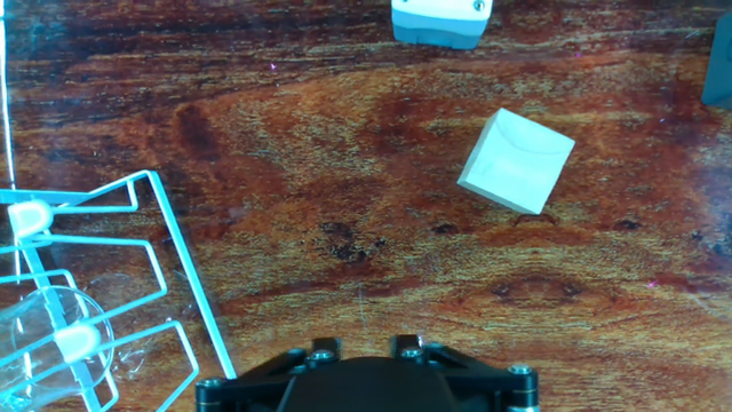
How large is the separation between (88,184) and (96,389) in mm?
184

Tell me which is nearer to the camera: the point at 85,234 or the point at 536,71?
the point at 536,71

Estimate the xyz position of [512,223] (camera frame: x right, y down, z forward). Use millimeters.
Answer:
(121, 9, 438)

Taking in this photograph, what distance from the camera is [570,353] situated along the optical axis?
0.437 m

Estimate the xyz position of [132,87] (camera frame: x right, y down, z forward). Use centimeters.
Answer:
(-21.0, -11.1, 45.8)

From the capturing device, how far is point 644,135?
429 millimetres

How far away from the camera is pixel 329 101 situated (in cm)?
44.7

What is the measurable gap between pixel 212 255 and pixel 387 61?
0.228m

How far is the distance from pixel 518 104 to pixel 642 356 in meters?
0.234

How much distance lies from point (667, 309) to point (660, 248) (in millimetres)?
51

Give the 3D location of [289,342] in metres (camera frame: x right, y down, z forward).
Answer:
(-0.071, 0.113, 0.453)

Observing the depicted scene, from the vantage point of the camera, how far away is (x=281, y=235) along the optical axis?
451 millimetres

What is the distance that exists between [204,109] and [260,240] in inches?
4.93

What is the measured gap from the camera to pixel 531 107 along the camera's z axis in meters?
0.435

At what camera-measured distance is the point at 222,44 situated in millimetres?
451

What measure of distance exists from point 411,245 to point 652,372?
226 mm

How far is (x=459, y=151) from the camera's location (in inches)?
17.32

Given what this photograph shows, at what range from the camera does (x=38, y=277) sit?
46.3cm

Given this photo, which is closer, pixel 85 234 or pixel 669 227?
pixel 669 227

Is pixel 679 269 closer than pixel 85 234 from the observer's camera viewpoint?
Yes

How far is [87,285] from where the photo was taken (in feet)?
1.522
